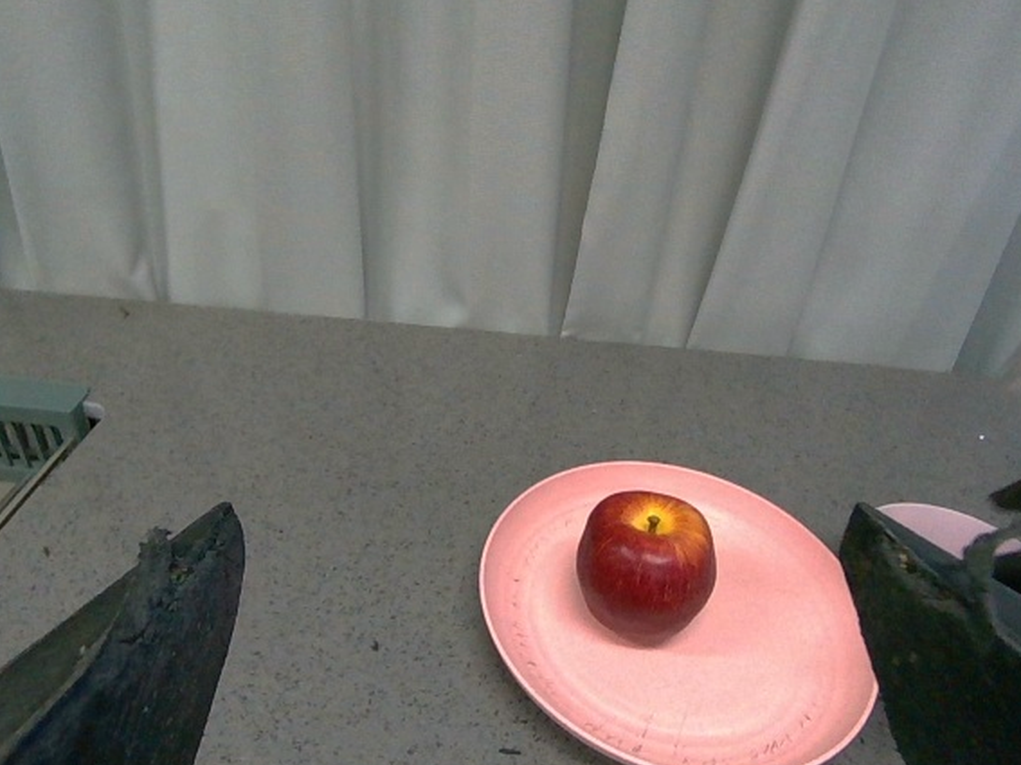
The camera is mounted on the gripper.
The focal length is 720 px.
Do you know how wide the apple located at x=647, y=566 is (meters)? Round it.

0.07 m

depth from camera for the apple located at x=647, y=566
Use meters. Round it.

0.37 m

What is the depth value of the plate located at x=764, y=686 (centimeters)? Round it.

39 cm

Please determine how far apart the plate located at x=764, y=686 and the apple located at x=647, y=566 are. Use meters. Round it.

0.10 m

